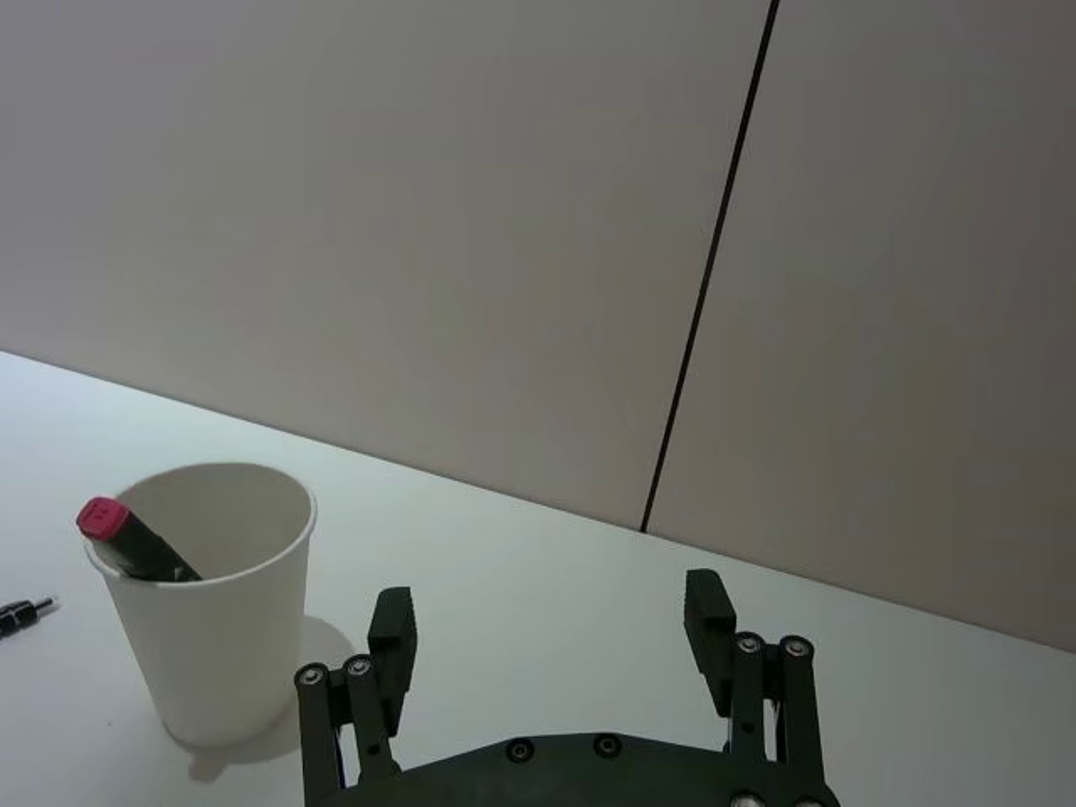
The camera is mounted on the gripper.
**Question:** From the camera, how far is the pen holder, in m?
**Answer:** 0.316

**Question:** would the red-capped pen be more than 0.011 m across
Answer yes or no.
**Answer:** yes

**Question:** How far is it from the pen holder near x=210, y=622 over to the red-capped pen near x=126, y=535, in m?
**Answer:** 0.064

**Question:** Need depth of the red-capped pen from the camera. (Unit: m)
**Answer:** 0.280

